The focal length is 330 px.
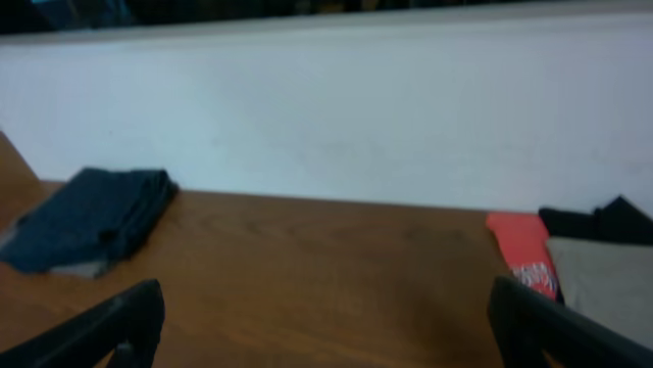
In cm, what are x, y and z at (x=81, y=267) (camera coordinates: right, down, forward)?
(-47.9, 16.7, 64.7)

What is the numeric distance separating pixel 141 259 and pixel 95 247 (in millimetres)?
85

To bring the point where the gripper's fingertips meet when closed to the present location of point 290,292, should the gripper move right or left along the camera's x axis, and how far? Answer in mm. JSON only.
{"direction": "left", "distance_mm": 58}

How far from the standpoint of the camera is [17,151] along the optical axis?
90.2 cm

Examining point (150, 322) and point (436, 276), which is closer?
point (150, 322)

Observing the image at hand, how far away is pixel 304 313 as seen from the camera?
54.6cm

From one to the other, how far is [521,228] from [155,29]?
2.682 ft

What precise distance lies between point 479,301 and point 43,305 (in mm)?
777

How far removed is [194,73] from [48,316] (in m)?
0.51

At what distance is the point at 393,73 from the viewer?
54.8cm

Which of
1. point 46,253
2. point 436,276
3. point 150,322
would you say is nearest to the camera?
point 150,322

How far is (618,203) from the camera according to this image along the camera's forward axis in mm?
595

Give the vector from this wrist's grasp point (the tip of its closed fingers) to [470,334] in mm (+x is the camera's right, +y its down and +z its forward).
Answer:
(220, 192, 395)

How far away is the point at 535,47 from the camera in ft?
1.59

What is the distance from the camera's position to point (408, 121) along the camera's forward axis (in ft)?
1.96

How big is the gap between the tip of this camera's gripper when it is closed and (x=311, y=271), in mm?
535

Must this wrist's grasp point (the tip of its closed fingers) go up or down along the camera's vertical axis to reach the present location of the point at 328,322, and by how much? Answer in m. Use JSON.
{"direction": "down", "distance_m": 0.189}

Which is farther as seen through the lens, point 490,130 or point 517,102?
point 490,130

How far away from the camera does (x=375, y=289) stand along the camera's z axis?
568mm

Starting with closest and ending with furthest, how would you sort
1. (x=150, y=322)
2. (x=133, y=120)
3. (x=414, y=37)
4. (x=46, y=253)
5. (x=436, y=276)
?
(x=150, y=322)
(x=414, y=37)
(x=436, y=276)
(x=46, y=253)
(x=133, y=120)

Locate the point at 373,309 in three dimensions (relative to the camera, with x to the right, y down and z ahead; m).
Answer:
(0.083, 0.207, 0.541)

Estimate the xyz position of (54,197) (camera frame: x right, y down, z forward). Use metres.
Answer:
(-0.621, 0.035, 0.756)

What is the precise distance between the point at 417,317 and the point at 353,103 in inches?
14.72

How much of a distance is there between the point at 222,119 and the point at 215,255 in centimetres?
27.6

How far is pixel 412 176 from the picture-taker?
26.35 inches

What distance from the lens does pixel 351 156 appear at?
0.67 meters
